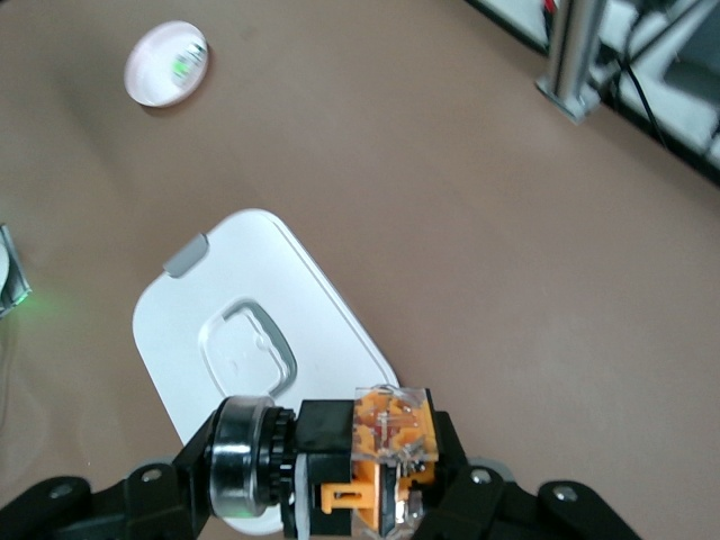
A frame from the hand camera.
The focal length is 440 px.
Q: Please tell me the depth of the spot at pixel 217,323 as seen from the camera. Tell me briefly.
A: Close to 52.3 centimetres.
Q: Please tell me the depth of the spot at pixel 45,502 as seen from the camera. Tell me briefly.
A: Close to 9.9 centimetres.
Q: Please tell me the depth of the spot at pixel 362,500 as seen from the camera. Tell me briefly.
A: Close to 11.8 centimetres.
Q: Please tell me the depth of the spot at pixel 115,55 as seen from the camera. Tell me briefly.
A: Close to 92.3 centimetres.
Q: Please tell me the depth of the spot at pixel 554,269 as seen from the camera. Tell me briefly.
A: Close to 55.7 centimetres.
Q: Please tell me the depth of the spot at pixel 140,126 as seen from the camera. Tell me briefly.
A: Close to 84.9 centimetres.
